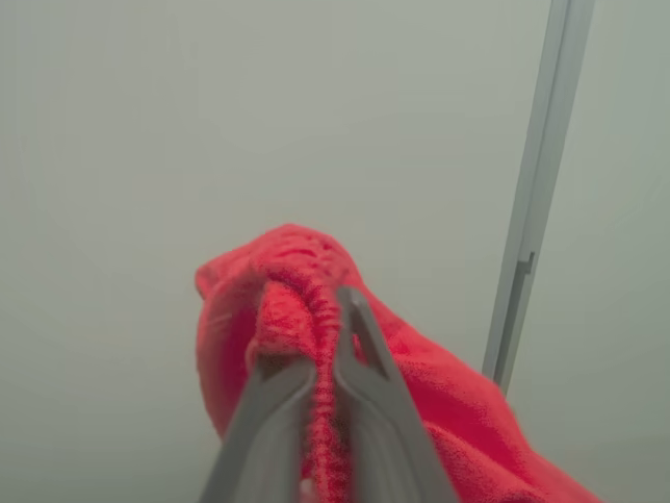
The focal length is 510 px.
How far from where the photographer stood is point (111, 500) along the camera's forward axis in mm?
603

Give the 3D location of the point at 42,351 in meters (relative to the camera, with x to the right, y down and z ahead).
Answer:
(-0.295, 0.101, 0.516)

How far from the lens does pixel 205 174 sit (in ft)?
1.72

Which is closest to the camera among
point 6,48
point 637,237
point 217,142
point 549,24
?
point 6,48

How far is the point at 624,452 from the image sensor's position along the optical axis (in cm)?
56.5

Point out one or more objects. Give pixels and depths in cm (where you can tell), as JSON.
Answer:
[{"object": "garment", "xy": [477, 450]}, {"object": "metal post", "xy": [550, 129], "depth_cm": 69.0}]

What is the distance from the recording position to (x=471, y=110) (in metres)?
0.64

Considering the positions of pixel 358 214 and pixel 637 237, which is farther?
pixel 637 237

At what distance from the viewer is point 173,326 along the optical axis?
56.2cm

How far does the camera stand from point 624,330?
33.30 inches

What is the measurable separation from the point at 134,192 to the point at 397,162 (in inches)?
11.77

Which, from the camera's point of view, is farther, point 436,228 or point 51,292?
point 436,228

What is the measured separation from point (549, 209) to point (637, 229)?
172mm

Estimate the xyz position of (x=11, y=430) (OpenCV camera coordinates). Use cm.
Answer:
(-33.6, 18.6, 53.1)

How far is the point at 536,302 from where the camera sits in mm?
765

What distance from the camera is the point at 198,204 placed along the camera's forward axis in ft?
1.74

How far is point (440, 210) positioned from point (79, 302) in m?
0.43

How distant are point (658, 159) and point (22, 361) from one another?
863mm
